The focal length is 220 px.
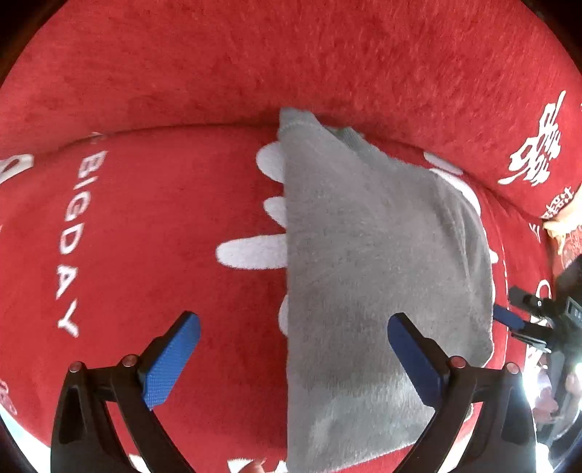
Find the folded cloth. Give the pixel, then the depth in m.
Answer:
(382, 276), 0.140 m

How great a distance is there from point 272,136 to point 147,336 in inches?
8.50

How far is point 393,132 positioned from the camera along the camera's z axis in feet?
0.638

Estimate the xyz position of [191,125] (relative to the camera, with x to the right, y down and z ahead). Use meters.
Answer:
(-0.103, -0.122, 0.189)

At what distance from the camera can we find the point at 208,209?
17.9cm

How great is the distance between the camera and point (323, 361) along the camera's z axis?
0.124 m

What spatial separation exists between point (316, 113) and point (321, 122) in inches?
0.59

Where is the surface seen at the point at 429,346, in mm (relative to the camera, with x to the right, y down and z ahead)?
(55, 41, 71)

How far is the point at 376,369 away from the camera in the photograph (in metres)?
0.120

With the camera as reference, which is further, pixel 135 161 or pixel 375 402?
pixel 135 161

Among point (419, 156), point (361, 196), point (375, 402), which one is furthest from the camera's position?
point (419, 156)

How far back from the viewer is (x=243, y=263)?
17.4 centimetres

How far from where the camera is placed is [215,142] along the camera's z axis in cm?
19.4

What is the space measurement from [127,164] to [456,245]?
13.01 inches

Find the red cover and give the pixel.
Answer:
(146, 225)

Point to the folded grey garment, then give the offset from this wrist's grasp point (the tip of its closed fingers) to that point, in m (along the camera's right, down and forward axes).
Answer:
(371, 262), offset (0.053, -0.024, 0.011)

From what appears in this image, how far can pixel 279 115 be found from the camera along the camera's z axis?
0.176 meters

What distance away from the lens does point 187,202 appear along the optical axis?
177mm

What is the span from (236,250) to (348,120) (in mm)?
157

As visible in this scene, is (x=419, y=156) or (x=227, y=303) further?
(x=419, y=156)
